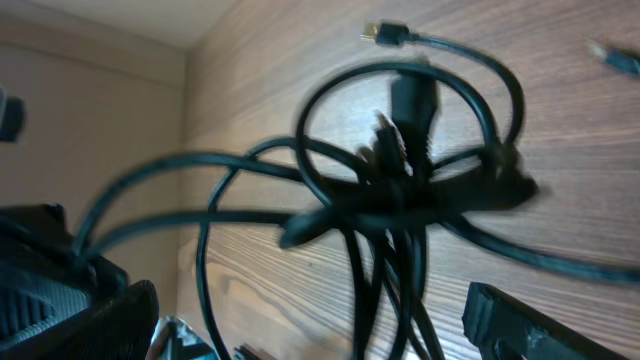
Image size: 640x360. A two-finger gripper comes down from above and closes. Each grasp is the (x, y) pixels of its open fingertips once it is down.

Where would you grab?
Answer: [[400, 66], [412, 6]]

